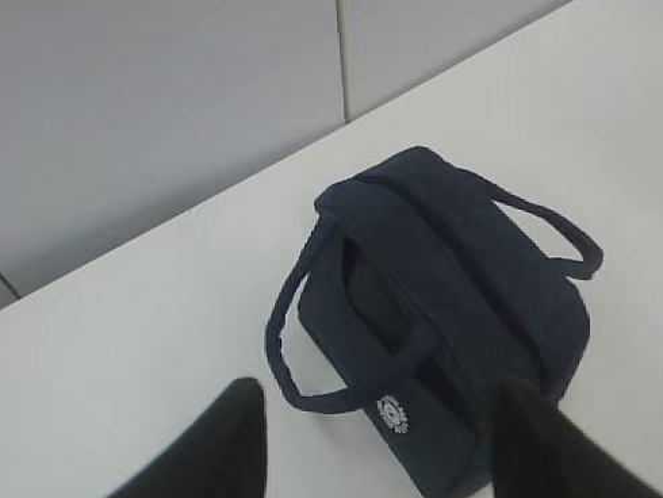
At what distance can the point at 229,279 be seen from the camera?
640 mm

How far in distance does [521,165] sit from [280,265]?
275mm

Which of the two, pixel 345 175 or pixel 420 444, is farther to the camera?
pixel 345 175

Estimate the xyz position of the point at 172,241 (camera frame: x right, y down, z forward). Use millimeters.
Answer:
(-158, -7, 673)

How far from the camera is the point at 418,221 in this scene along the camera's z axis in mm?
434

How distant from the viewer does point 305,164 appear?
72.0 cm

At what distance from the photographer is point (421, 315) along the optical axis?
0.403m

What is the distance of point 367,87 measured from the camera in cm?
76.8

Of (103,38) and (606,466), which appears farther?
(103,38)

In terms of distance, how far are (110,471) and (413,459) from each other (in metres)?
0.242

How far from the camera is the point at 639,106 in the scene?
73.0 cm

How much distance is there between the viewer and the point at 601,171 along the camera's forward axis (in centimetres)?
68.2

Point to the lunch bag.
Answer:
(448,311)

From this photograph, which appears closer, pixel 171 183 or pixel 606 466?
pixel 606 466

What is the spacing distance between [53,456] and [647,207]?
584 mm

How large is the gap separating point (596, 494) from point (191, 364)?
1.765 ft

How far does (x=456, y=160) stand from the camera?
0.707m

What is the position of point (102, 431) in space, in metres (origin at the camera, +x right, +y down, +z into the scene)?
(-0.188, 0.150, 0.562)
